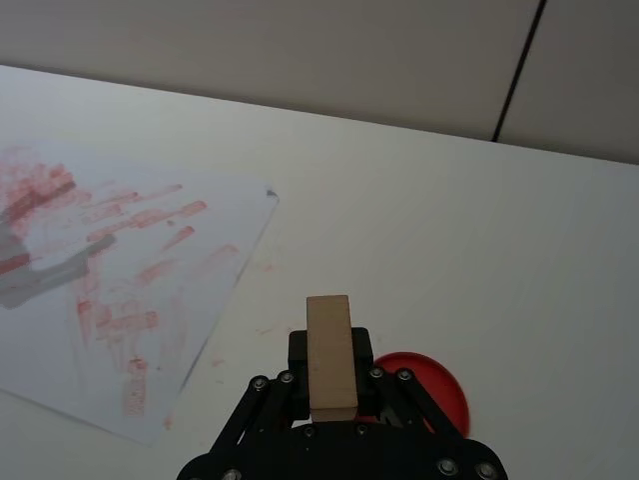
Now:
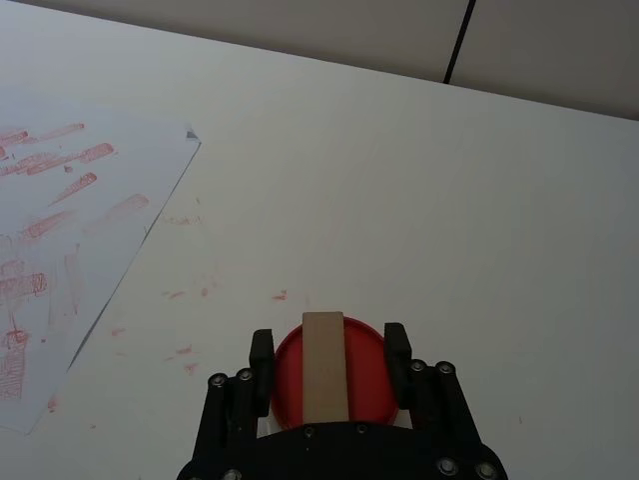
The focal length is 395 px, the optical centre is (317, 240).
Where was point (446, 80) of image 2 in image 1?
[495, 138]
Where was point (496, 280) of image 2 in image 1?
[553, 322]
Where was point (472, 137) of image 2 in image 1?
[523, 189]
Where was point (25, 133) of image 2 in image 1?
[135, 193]
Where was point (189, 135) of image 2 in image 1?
[269, 193]
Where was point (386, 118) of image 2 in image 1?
[442, 174]
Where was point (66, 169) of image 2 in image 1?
[169, 223]
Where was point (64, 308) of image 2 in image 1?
[173, 341]
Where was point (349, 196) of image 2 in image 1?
[412, 245]
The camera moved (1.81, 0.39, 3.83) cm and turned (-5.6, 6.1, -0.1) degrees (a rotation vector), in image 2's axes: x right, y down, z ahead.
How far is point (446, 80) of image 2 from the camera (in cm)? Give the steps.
In image 1: (495, 138)
Lens distortion: small
With the camera's turn undone = (495, 138) rotated by (5.6, -6.1, 0.1) degrees = (451, 101)
Parallax in y = 101 − 80 = 21 px
Pixels from centre = 101 − 240 = -139 px
Depth = (focal length × move down − pixels from centre × move ahead) ÷ parallax = (395 × 0.39 − (-139) × 3.83) ÷ 21 = (154.05 − (-532.37)) ÷ 21 = 686.42 ÷ 21 = 32.7 cm
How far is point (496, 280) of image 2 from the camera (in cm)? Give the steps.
In image 1: (553, 322)
Lens distortion: small
With the camera's turn undone = (553, 322) rotated by (5.6, -6.1, 0.1) degrees = (496, 279)
Parallax in y = 279 − 280 = -1 px, too small to triangulate
Depth ≈ 23.6 cm
